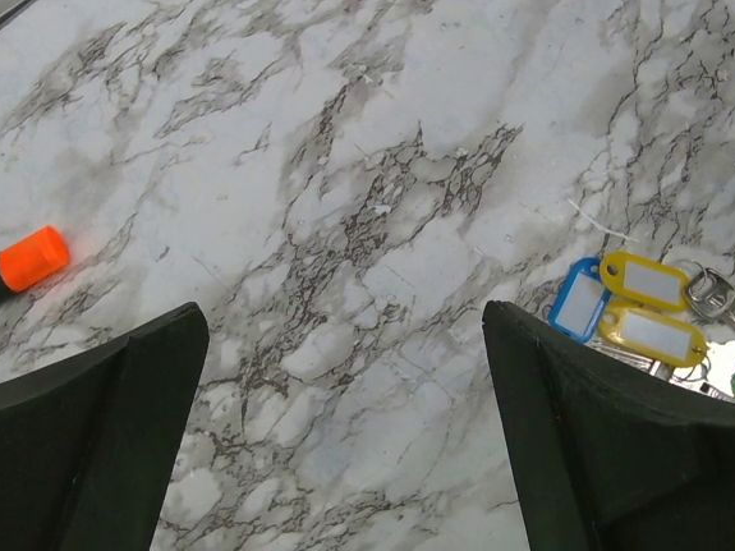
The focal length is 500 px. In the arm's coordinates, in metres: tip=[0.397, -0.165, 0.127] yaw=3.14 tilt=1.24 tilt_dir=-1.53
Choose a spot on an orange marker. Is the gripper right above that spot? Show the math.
Orange marker: pixel (38, 256)
Going straight down, the gripper lands at: (383, 365)
Gap right in the image: about -0.191 m
Gap up in the image: about 0.063 m
Image right, in the arm's axes = (cos(yaw), sin(yaw)) = (cos(3.14), sin(3.14)) = (-1.000, 0.002)
Image up, in the arm's axes = (-sin(yaw), cos(yaw)) = (-0.002, -1.000)
Move = gap right * image right + gap up * image up = -0.191 * (-1.000, 0.002) + 0.063 * (-0.002, -1.000) = (0.191, -0.063) m
Goal = tip + move = (0.397, -0.165) + (0.191, -0.063) = (0.588, -0.228) m
Distance to move = sqrt(0.191^2 + (-0.063)^2) = 0.201 m
Lined up (within 0.02 m)? 0.201 >= 0.02, so no
